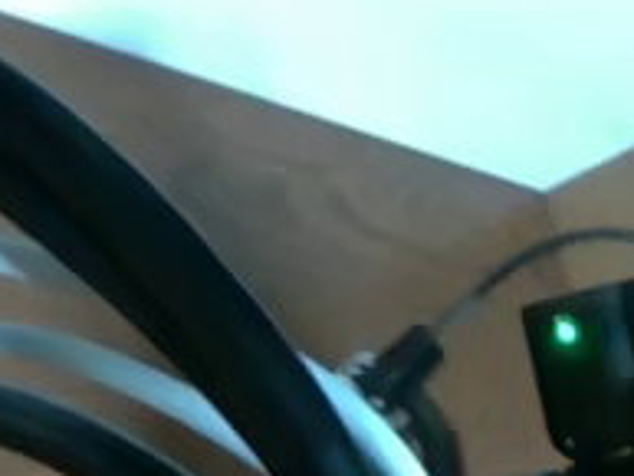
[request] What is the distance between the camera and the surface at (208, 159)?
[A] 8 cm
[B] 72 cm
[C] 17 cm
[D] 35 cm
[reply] B
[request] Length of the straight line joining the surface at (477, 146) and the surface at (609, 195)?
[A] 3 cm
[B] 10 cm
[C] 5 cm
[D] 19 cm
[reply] D
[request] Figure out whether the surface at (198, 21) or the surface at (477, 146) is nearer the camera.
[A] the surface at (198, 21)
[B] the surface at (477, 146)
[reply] A
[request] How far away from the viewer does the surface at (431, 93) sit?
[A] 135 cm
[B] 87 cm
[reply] B
